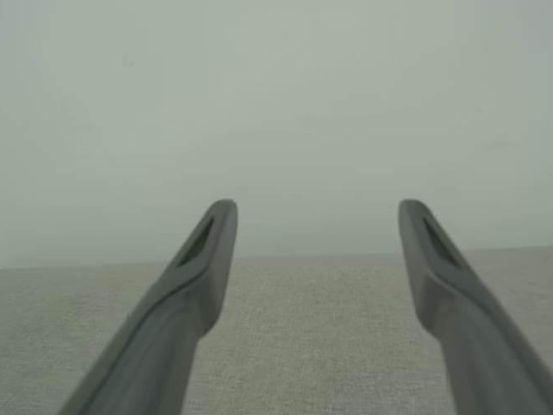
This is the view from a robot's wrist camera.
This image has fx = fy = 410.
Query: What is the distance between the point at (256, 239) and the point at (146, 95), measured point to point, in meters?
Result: around 0.30 m
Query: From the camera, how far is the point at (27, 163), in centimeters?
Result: around 78 cm
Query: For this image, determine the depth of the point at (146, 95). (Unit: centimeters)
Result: around 66 cm
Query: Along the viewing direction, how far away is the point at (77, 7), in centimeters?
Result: around 63 cm
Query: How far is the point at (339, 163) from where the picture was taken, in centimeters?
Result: around 63 cm
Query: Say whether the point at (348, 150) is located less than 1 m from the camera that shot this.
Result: yep
